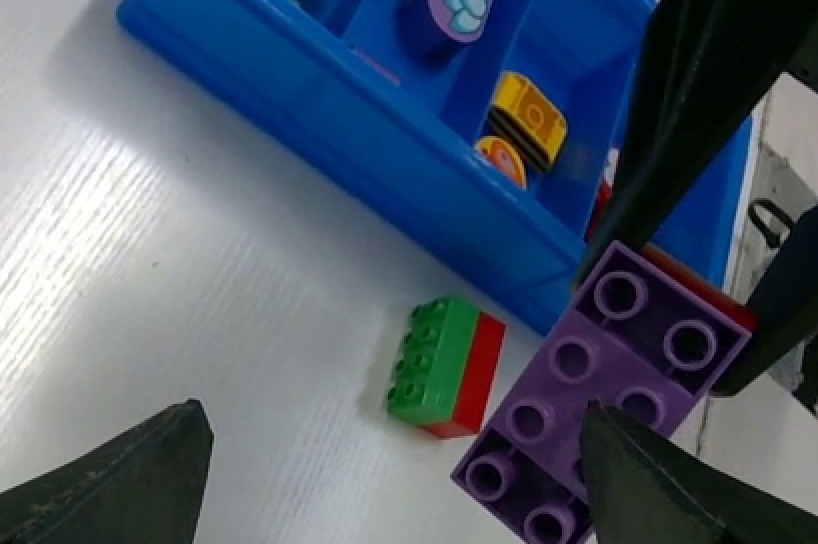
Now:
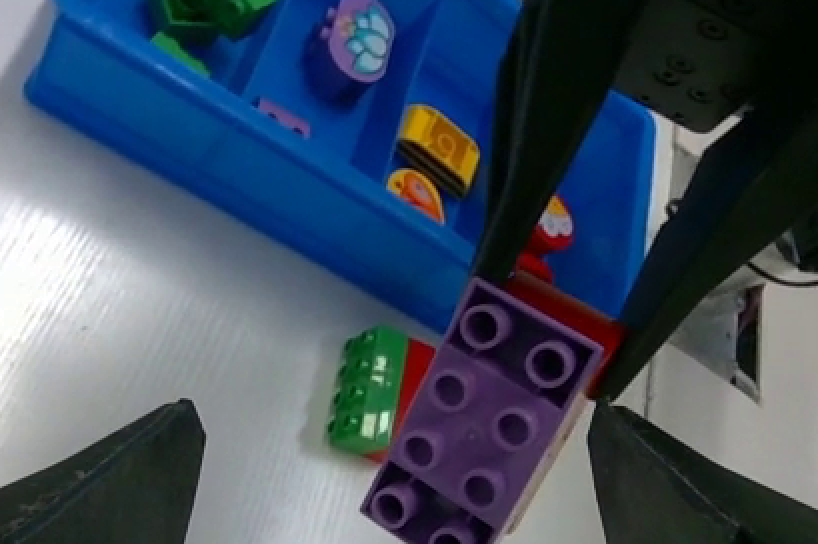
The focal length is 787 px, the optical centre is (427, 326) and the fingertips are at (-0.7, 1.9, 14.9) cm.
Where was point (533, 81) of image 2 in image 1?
[710, 35]
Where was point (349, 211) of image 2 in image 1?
[435, 172]
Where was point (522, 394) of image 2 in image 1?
[651, 374]
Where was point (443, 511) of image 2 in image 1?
[542, 489]
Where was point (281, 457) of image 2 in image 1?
[337, 419]
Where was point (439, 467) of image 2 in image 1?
[546, 441]
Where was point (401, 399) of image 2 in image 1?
[467, 373]
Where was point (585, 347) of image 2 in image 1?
[731, 331]
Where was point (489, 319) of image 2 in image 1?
[627, 286]
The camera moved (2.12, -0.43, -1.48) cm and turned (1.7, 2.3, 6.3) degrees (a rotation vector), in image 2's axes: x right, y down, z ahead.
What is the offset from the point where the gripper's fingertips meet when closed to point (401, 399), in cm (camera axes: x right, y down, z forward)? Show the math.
Same point in image 1: (467, 373)
Lens distortion: small
With the camera's turn undone = (467, 373) rotated by (-1.7, -2.3, -6.3) degrees = (442, 393)
Shift in x = 442 − 401 = 41 px
Pixels from centre = 442 − 427 = 15 px
Depth = (focal length × move right − pixels from centre × move ahead) ÷ shift = (787 × 2.12 − 15 × (-1.48)) ÷ 41 = (1668.44 − (-22.2)) ÷ 41 = 1690.64 ÷ 41 = 41.2 cm
Right of the camera = (x − centre x) × depth ÷ focal length = (401 − 427) × 41.2 ÷ 787 = -1.4 cm
Down from the camera = (y − centre y) × depth ÷ focal length = (399 − 326) × 41.2 ÷ 787 = 3.8 cm
Offset = (right, down, depth) − fingertips = (-1.4, 3.8, 41.2) − (-0.7, 1.9, 14.9) = (-0.7, 1.9, 26.3) cm
Between the fingers? no
